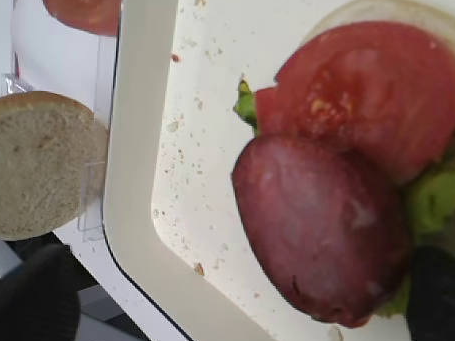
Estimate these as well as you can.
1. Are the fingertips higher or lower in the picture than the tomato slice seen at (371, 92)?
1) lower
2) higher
1
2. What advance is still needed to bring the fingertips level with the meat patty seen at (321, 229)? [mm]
14 mm.
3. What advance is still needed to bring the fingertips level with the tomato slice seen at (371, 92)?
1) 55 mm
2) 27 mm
2
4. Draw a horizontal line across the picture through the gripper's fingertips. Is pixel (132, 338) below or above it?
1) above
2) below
2
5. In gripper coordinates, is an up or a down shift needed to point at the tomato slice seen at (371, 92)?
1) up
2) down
1
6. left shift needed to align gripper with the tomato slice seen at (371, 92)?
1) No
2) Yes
1
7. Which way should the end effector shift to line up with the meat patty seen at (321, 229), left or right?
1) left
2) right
2
